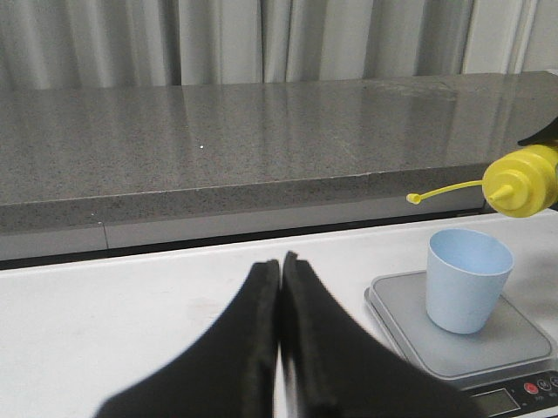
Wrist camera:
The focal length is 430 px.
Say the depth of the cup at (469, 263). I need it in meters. 0.428 m.
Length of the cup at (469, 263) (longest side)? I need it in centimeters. I'd say 10.0 cm.
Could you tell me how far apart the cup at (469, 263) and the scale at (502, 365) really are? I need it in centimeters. 9.5 cm or so.
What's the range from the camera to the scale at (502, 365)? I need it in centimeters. Its depth is about 38.7 cm.
